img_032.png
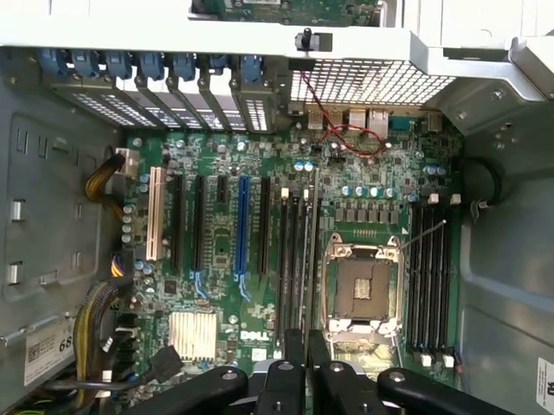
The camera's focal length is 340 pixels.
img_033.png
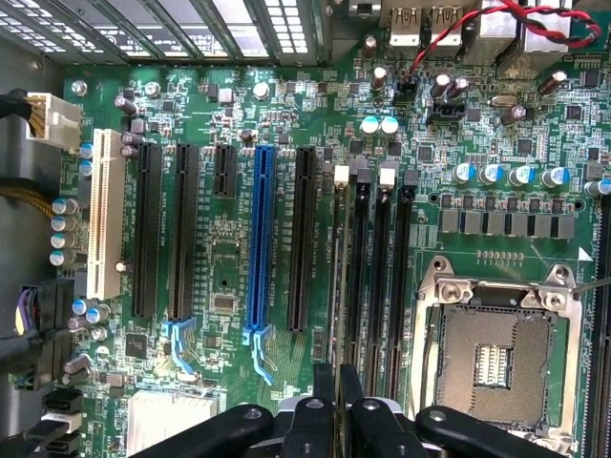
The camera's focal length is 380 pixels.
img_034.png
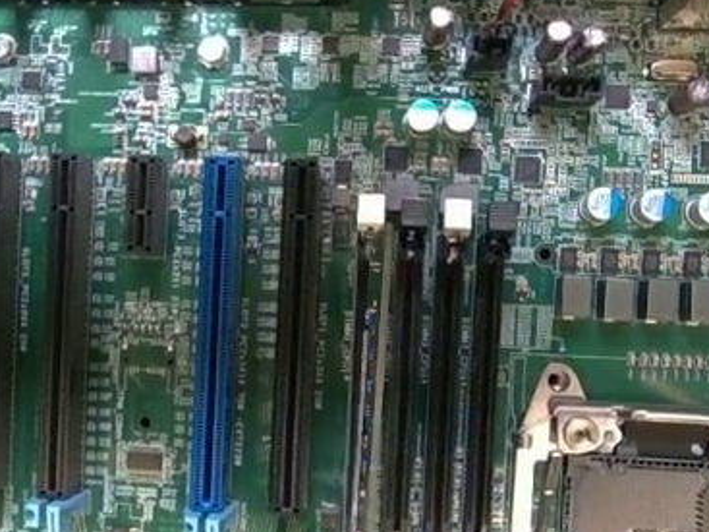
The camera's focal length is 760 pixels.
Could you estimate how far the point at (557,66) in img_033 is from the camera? Roughly 17.5 cm.
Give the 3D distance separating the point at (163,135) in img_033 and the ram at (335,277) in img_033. Close to 11.7 cm.
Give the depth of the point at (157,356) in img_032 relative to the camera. Its depth is about 27.7 cm.
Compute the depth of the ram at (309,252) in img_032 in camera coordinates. Depth: 32.3 cm.
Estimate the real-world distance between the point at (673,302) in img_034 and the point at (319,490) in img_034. About 10.1 cm.
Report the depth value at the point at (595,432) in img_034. About 19.2 cm from the camera.
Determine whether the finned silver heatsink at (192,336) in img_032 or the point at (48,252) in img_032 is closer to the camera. I'd say the point at (48,252) in img_032.
